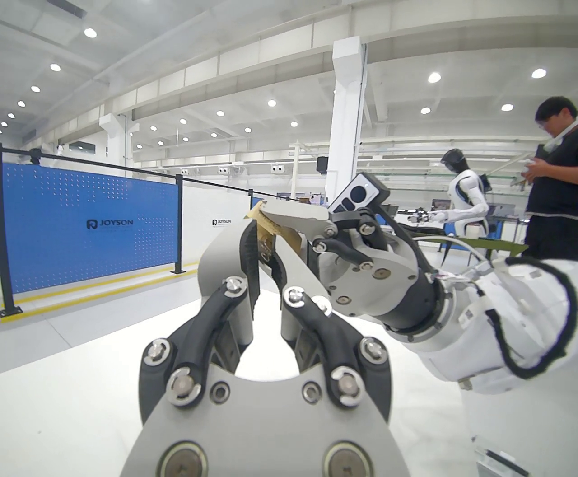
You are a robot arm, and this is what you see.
What's the 3D distance the spot at pixel (119, 205) to the spot at pixel (218, 222) in centimetres?

131

Of the spot at pixel (47, 338) and the spot at pixel (57, 161), which is a longer way from the camera?

spot at pixel (57, 161)

Compute the depth of the spot at pixel (170, 184) in camera coordinates. Measure in centimetres.

238

i need the depth for the spot at pixel (119, 205)
Measure in centimetres.

195

Is the spot at pixel (388, 281) less than 34 cm away from where the picture was taken?

yes

Of the spot at pixel (89, 320) and the spot at pixel (218, 222), which one is farther from the camera?

spot at pixel (218, 222)

